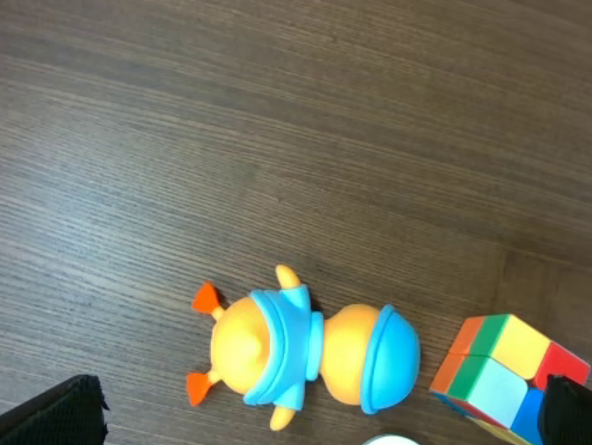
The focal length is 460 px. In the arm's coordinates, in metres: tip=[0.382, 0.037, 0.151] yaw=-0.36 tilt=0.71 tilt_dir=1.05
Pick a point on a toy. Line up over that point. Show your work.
Toy: at (277, 347)
Going straight down, the gripper lands at: (287, 371)
Error right in the picture ≈ -0.005 m
Error up in the picture ≈ 0.011 m
Picture right, in the arm's axes = (cos(yaw), sin(yaw)) = (cos(-0.36), sin(-0.36)) = (0.936, -0.352)
Picture up, in the arm's axes = (-sin(yaw), cos(yaw)) = (0.352, 0.936)
Move = error right · picture right + error up · picture up = -0.005 · (0.936, -0.352) + 0.011 · (0.352, 0.936) = (-0.001, 0.012) m
Goal = tip + move = (0.382, 0.037) + (-0.001, 0.012) = (0.381, 0.049) m
Length of the move = √((-0.001)² + 0.012²) = 0.012 m
Lined up before moving (within 0.02 m)? 0.012 < 0.02, so yes
